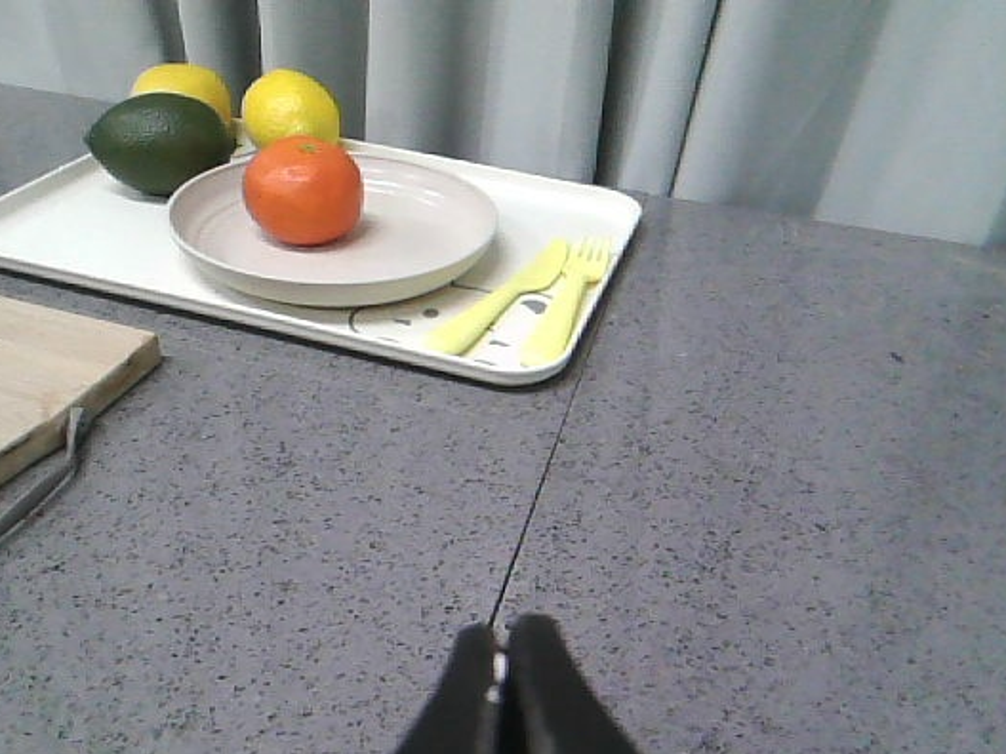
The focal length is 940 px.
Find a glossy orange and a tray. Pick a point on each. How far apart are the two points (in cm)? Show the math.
Glossy orange: at (303, 195), depth ≈ 55.2 cm
Tray: at (71, 227), depth ≈ 58.9 cm
Difference across the image ≈ 15.2 cm
Depth difference = 58.9 - 55.2 = 3.7 cm
Total distance = √(difference across the image² + depth difference²) = √(15.2² + 3.7²) = 15.6 cm
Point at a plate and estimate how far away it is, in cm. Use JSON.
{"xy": [425, 227], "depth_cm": 62.2}
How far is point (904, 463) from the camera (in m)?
0.46
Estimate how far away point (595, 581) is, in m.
0.38
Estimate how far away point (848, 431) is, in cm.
47.6
